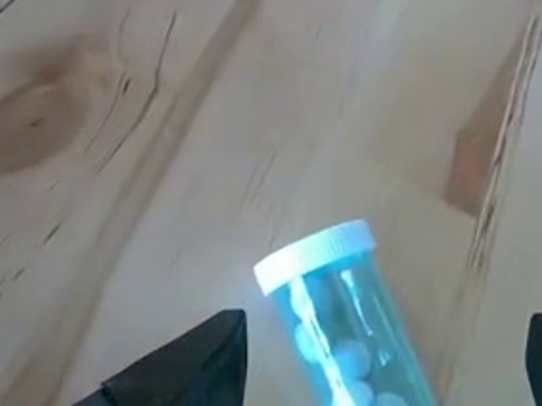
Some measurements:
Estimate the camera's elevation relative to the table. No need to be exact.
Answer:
134 mm
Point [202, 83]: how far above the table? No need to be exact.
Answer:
0 mm
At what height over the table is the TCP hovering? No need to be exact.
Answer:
39 mm
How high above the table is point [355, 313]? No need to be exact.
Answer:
18 mm
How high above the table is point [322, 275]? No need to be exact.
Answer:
19 mm
